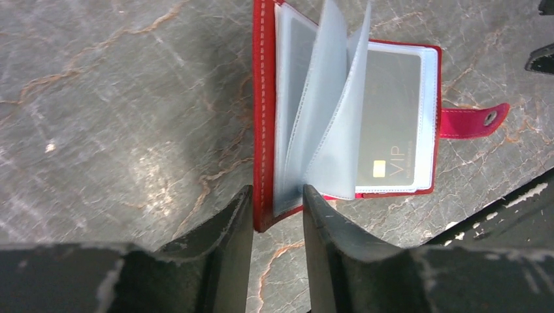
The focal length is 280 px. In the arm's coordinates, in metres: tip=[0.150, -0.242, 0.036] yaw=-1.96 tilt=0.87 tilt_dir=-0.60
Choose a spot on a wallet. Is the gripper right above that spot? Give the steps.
Wallet: at (353, 120)
Spot straight below the gripper: (277, 192)
Gap right in the image ≈ 0.041 m
Gap up in the image ≈ 0.038 m
Image right, in the arm's axes = (cos(yaw), sin(yaw)) = (cos(-1.96), sin(-1.96)) = (-0.379, -0.925)
Image up, in the arm's axes = (-sin(yaw), cos(yaw)) = (0.925, -0.379)
Move = gap right × image right + gap up × image up = 0.041 × (-0.379, -0.925) + 0.038 × (0.925, -0.379) = (0.020, -0.052) m
Goal = tip + move = (0.150, -0.242) + (0.020, -0.052) = (0.170, -0.294) m
Length of the move = √(0.020² + (-0.052)²) = 0.056 m
Lined up (within 0.02 m)? 0.056 ≥ 0.02, so no
